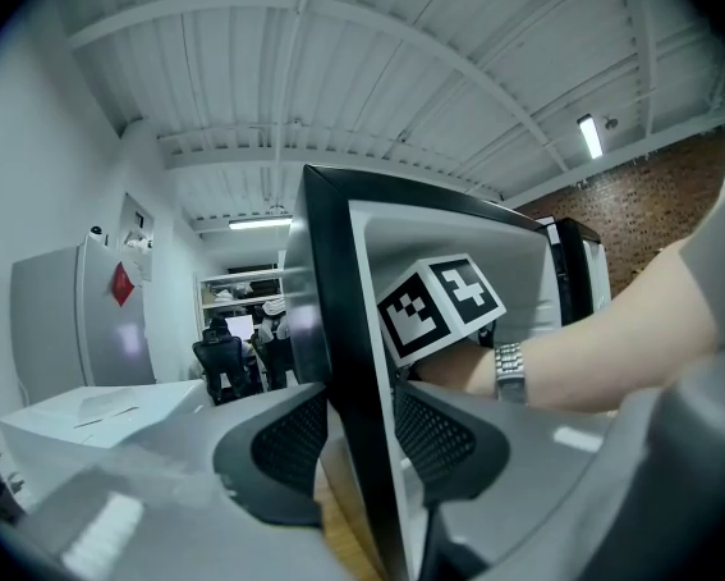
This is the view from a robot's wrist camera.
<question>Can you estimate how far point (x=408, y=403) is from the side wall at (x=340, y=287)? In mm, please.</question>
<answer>About 66 millimetres</answer>
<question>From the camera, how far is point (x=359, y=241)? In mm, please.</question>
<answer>About 97 millimetres</answer>
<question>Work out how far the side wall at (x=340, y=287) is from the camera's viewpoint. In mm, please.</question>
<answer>About 100 millimetres</answer>
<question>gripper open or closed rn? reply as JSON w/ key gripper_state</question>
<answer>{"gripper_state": "closed on the edge between its fingers"}</answer>
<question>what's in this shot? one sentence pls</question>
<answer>A gripper's fingers straddle the edge of a black-framed, white-lined open panel while a person's arm with a metal watch reaches in next to a cube with black-and-white markers, in a room with a white ribbed ceiling.</answer>
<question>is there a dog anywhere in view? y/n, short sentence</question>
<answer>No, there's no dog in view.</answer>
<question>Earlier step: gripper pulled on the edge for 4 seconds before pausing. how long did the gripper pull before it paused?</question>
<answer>4 seconds</answer>
